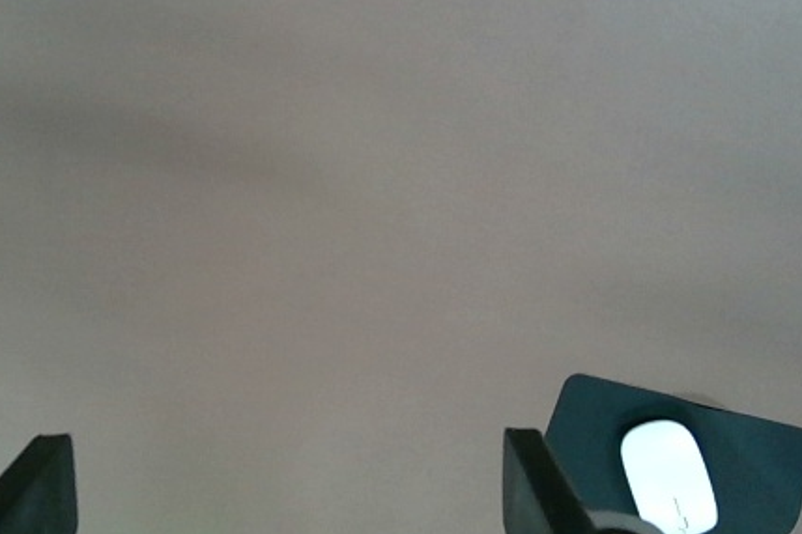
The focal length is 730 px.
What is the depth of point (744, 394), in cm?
54.1
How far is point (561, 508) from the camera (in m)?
0.116
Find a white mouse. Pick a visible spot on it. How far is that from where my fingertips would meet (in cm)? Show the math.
Where the fingertips would meet: at (293, 444), depth ≈ 16.4 cm
White mouse: at (658, 450), depth ≈ 54.2 cm
Forward = object depth - fingertip depth = 54.2 - 16.4 = 37.8 cm
Right of the fingertips ≈ 25.2 cm
Down from the fingertips ≈ 14.9 cm
Straight-line distance = √(forward² + right² + down²) = √(37.8² + 25.2² + 14.9²) = 47.8 cm
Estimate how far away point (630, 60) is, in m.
0.476
